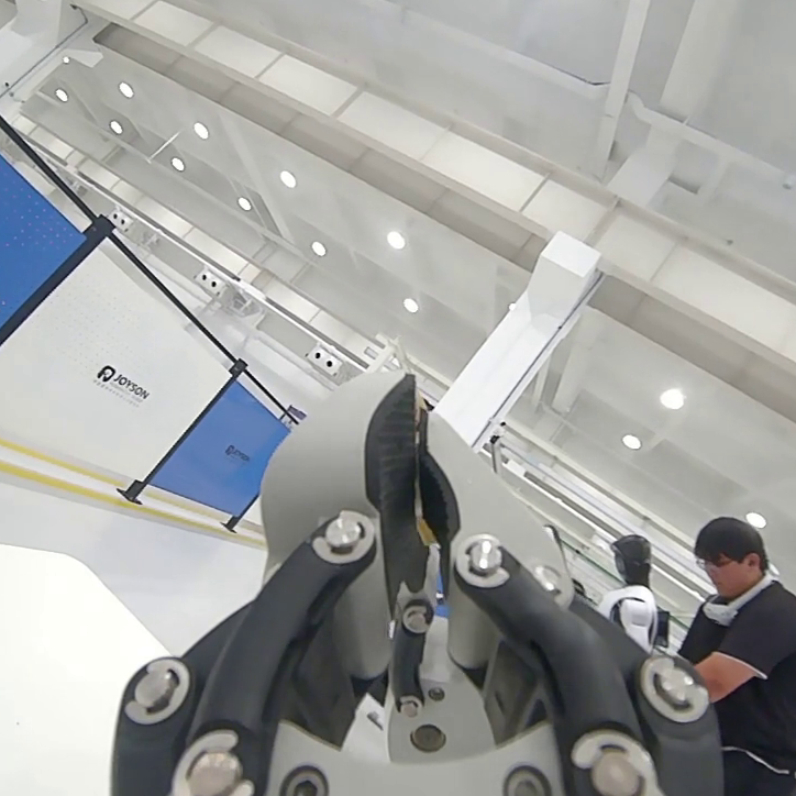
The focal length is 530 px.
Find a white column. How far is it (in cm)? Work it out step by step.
Position in the image: (552, 302)
Edges: (499, 324), (548, 358)
Apparent size = sqrt((548 - 499)**2 + (358 - 324)**2) = 60 px
Physical size ~ 77.8 cm
Depth = focal length * physical size / apparent size = 530 * 77.8 / 60 = 687.2 cm
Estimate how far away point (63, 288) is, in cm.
223.2
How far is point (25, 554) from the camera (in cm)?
55.9
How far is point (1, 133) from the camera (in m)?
1.80
